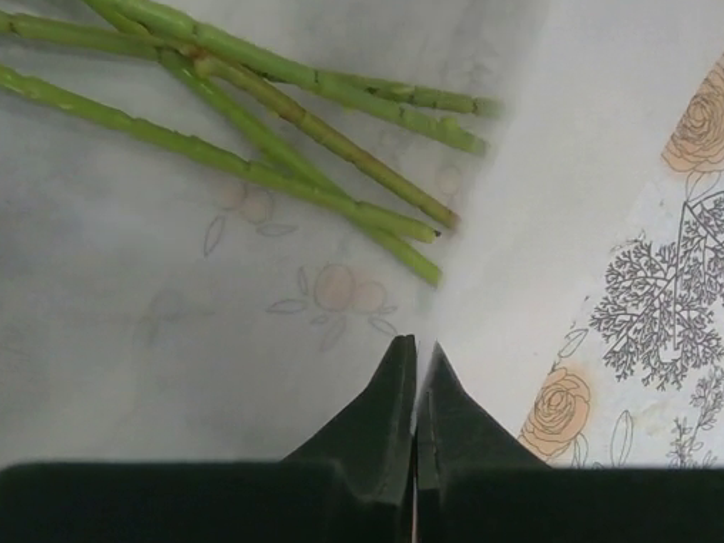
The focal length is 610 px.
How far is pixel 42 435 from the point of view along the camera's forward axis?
0.155m

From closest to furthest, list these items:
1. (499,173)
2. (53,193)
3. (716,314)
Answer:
(53,193) → (499,173) → (716,314)

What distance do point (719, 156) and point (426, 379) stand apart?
14.2cm

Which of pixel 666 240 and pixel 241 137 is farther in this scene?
pixel 666 240

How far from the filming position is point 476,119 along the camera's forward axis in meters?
0.167

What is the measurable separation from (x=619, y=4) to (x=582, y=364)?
0.359 feet

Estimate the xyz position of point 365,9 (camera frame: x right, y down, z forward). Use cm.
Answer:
(0.1, -6.6, 15.5)

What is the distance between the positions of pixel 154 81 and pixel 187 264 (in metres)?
0.043

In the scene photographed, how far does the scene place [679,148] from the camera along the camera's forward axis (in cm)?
18.5

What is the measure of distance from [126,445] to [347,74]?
108 millimetres

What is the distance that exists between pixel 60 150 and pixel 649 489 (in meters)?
0.146

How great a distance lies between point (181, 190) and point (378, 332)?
63 mm

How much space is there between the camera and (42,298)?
14.9 cm

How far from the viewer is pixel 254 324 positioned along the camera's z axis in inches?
6.39

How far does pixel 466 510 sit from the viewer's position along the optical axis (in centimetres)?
3.6

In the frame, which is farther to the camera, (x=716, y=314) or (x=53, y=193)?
(x=716, y=314)

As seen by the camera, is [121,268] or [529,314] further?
[529,314]

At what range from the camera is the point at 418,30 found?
0.522 feet

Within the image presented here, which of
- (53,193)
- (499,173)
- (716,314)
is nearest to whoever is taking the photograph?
(53,193)

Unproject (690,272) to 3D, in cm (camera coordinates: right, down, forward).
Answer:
(11.0, 0.0, 19.4)

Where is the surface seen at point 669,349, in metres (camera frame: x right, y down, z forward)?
(0.104, 0.027, 0.197)

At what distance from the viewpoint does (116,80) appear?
145 mm

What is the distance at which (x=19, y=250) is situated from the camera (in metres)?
0.146
